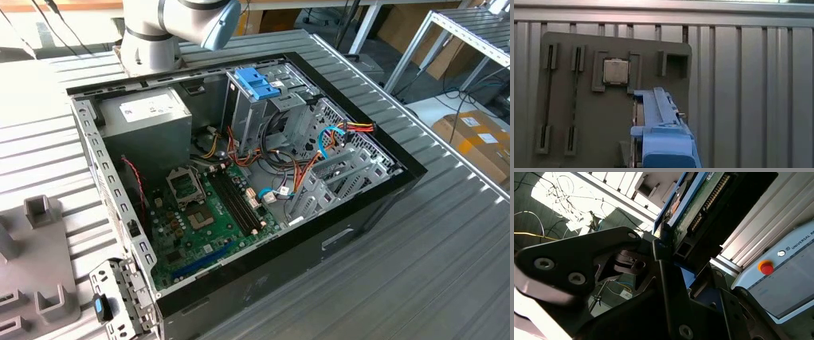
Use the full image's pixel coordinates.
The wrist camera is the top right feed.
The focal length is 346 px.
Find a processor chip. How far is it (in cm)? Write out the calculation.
Location: (617, 70)
Endpoints: (602, 71), (629, 73)
Span in pixels = √((629 - 602)² + (73 - 71)²) = 27 px
Real span ≈ 3.5 cm
Depth = focal length · real span / span in pixels = 346 · 3.5 / 27 = 44.9 cm
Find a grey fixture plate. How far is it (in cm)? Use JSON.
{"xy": [565, 86], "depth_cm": 46.6}
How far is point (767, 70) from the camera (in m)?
0.511
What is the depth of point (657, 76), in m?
0.482
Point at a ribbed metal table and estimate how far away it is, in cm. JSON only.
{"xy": [772, 96], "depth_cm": 51.0}
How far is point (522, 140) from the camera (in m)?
0.472
